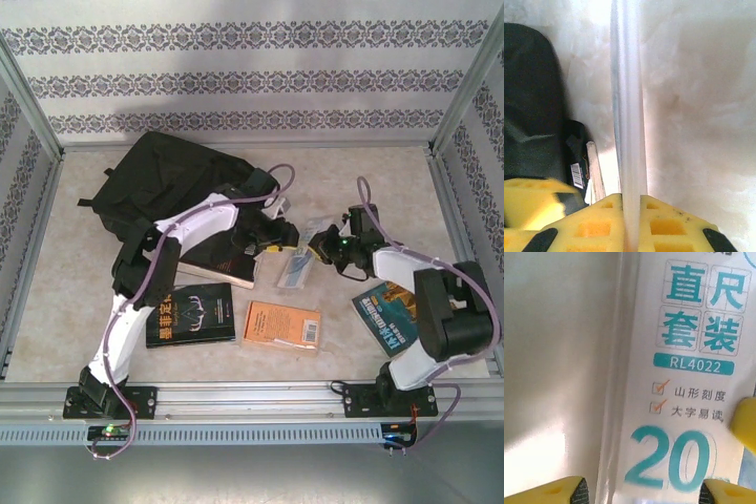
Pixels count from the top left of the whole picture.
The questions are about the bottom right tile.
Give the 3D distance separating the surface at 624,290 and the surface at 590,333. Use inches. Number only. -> 0.9
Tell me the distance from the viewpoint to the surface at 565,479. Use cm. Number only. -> 8.6
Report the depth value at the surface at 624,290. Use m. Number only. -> 0.115
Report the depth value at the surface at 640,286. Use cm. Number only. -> 10.3
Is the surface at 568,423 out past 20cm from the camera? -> no
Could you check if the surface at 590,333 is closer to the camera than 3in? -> no
